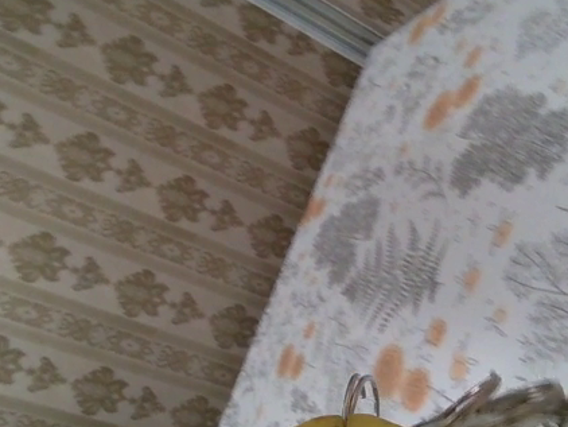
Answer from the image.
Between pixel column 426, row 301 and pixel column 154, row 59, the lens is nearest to pixel column 426, row 301.
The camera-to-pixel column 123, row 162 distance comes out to 73.4 centimetres.
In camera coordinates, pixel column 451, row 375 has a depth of 30.6 centimetres.
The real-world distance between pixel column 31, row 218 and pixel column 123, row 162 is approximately 13.4 centimetres.
